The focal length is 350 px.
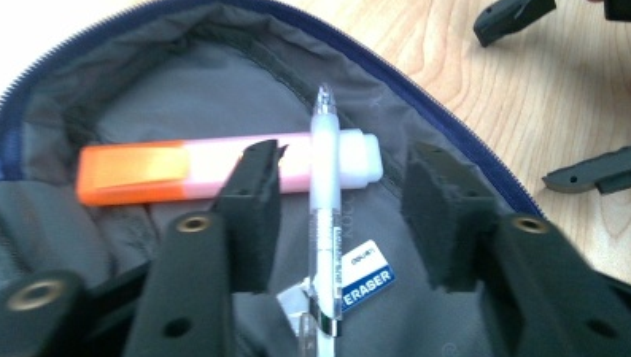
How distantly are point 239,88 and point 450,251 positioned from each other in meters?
0.124

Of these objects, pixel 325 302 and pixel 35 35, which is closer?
pixel 325 302

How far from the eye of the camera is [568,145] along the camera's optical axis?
0.605 ft

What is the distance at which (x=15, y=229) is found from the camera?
0.371 ft

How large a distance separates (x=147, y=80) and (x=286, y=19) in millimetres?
73

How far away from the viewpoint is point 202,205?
0.461ft

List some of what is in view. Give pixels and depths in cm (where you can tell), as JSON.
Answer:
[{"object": "clear white pen", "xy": [326, 192]}, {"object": "blue label", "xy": [369, 280], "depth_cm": 13.1}]

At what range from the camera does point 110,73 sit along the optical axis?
0.156 metres

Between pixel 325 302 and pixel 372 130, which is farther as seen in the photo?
pixel 372 130

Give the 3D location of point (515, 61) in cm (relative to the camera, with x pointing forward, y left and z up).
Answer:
(20.6, -12.2, 7.2)

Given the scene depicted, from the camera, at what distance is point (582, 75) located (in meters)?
0.206

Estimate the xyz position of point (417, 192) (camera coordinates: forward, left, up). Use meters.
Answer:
(0.097, -0.029, -0.004)

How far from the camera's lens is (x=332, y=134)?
0.457 ft

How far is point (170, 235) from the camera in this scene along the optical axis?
0.234 ft

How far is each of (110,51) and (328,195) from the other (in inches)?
4.36

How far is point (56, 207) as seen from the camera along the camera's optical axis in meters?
0.127

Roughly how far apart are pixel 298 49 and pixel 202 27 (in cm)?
4.7

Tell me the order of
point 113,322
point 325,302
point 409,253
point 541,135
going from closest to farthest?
point 113,322 → point 325,302 → point 409,253 → point 541,135
